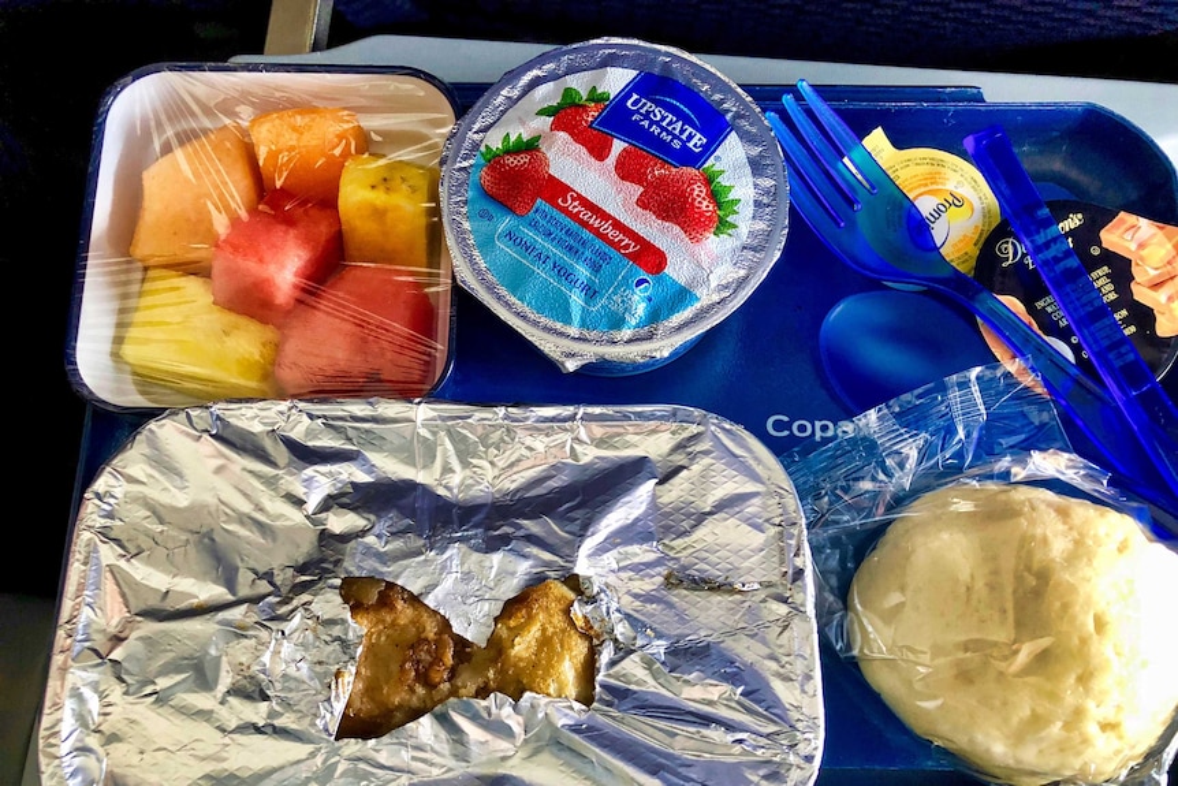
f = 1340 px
(1) Estimate the distance from the camera to the butter packet @ x=942, y=196. [meters]
Solution: approx. 0.362 m
(2) I'd like the distance from the camera to the watermelon chunk @ x=361, y=336. [meters]
Solution: approx. 0.329 m
(3) Say the depth of the white plastic fruit container @ x=215, y=327. [meters]
Solution: approx. 0.329 m
(4) distance camera the yogurt cup @ x=612, y=202
[meters]
Solution: approx. 0.324 m
(5) how far away is the pineapple chunk @ x=197, y=341 from the camera in this shot
[meters]
Solution: approx. 0.327 m
